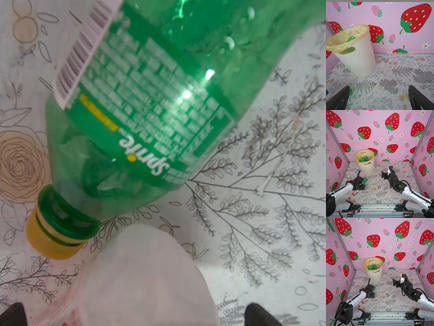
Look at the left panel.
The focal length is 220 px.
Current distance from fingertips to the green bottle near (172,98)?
approx. 81 mm

